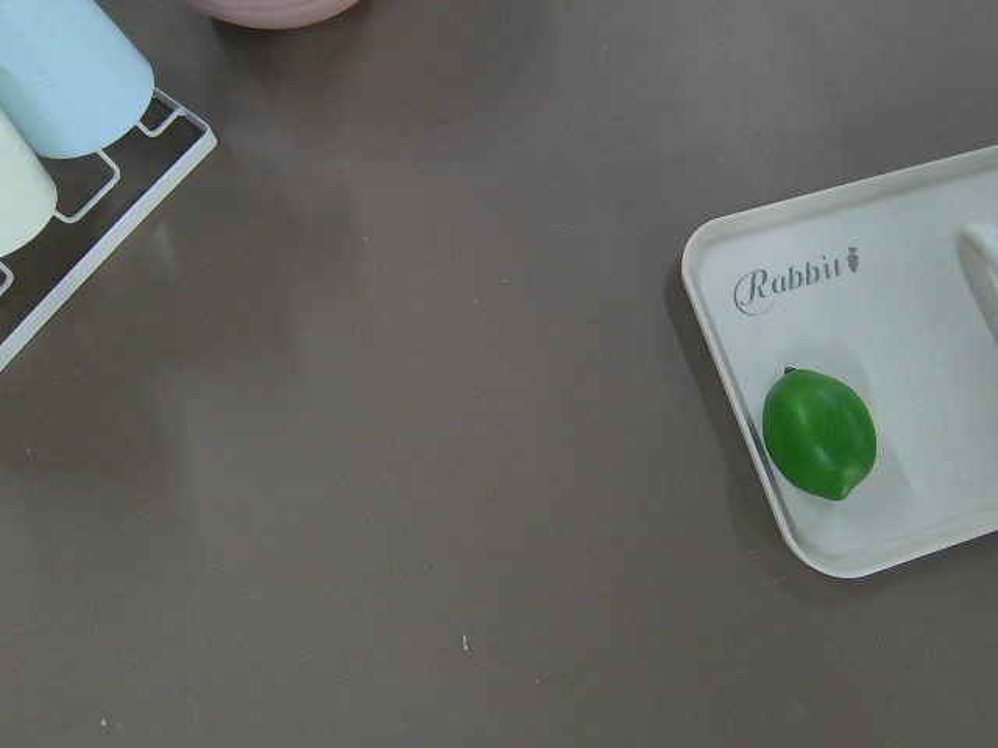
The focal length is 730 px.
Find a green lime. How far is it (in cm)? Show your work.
Pixel: (819, 432)
Edges: (772, 386), (863, 478)
Size in the image = √((863 - 772)² + (478 - 386)²) = 129 px
Actual size ≈ 6.6 cm
Depth = focal length × actual size / size in the image = 730 × 6.6 / 129 = 37.3 cm
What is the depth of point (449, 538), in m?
0.401
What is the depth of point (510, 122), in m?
0.471
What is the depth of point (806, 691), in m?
0.385
